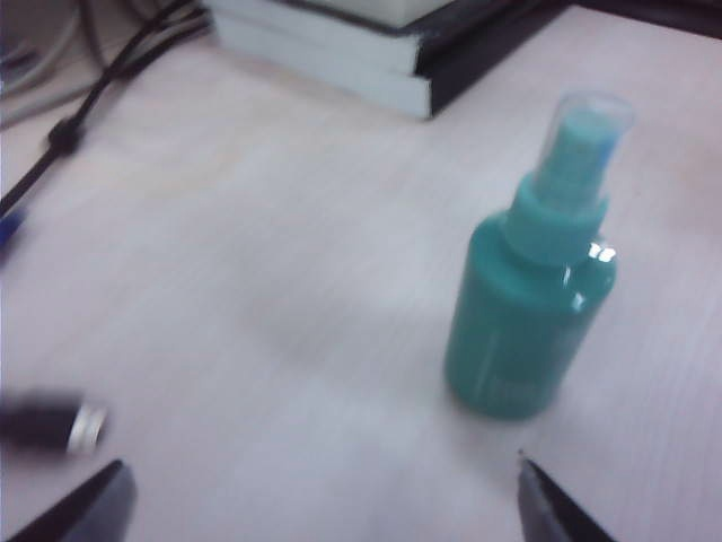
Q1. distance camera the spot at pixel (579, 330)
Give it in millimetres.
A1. 161 mm

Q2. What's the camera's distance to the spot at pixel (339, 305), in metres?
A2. 0.241 m

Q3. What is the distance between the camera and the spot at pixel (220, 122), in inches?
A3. 13.9 in

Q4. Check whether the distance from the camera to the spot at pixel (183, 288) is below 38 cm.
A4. yes

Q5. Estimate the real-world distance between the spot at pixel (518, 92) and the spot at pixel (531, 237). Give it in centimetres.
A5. 28.6 cm

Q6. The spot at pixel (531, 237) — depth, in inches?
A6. 5.7 in

